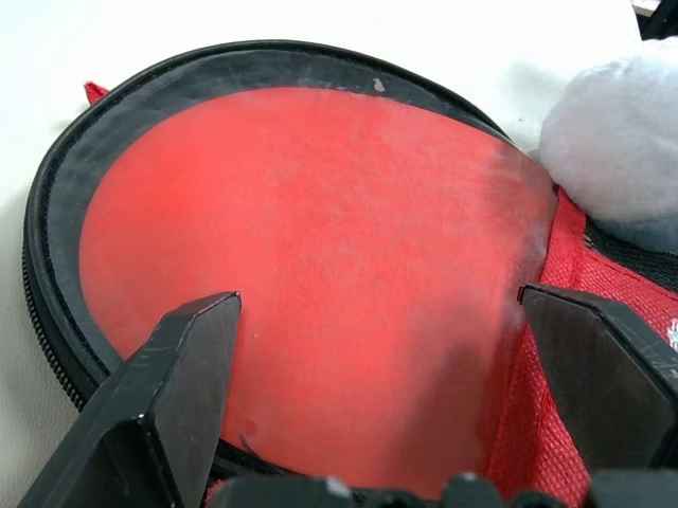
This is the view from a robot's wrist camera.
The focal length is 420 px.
Can you measure the paddle near (318, 285) to the spot at (236, 468)? No need to be exact. 50 millimeters
How far would I have to move to get from the spot at (10, 284) to the spot at (565, 314) in a straight line? No need to be exact. 139 millimeters
Can you estimate how far the spot at (193, 473) is from the spot at (284, 465)? No need to be exact. 26 millimeters
